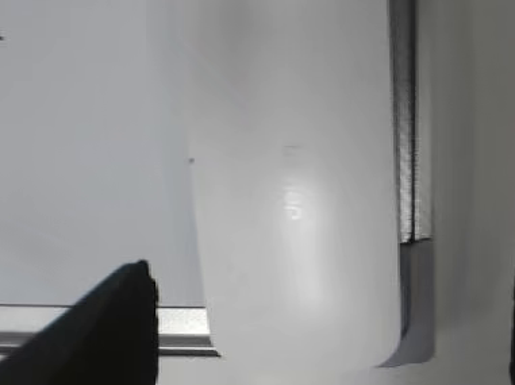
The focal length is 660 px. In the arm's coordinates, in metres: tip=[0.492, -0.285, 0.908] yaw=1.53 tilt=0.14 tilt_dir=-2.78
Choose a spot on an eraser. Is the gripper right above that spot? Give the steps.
Eraser: at (288, 156)
Where the gripper would land: (343, 159)
Error right in the picture ≈ -0.017 m
Error up in the picture ≈ 0.001 m
Picture right, in the arm's axes = (cos(yaw), sin(yaw)) = (cos(1.53), sin(1.53)) = (0.041, 0.999)
Picture up, in the arm's axes = (-sin(yaw), cos(yaw)) = (-0.999, 0.041)
Move = error right × picture right + error up × picture up = -0.017 × (0.041, 0.999) + 0.001 × (-0.999, 0.041) = (-0.002, -0.017) m
New position = tip + move = (0.492, -0.285) + (-0.002, -0.017) = (0.490, -0.302) m
Distance to move = √((-0.002)² + (-0.017)²) = 0.017 m
Lined up (within 0.02 m)? 0.017 < 0.02, so yes
